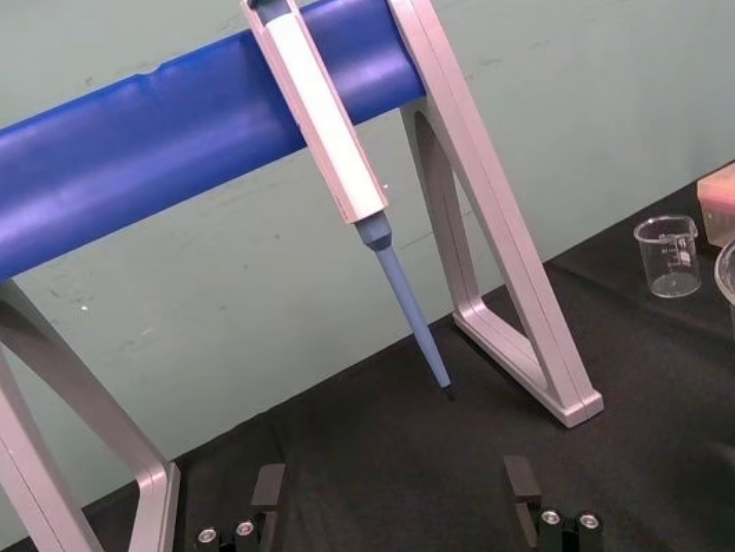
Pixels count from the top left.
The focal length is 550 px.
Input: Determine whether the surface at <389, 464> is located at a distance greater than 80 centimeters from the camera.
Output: nope
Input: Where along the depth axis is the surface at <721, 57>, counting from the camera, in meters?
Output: 0.777 meters
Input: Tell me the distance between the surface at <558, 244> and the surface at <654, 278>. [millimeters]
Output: 436 millimeters
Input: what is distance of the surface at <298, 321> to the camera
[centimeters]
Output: 70.7 centimeters
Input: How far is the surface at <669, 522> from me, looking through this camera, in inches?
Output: 9.0 inches
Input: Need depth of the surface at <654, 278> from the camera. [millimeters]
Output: 354 millimeters
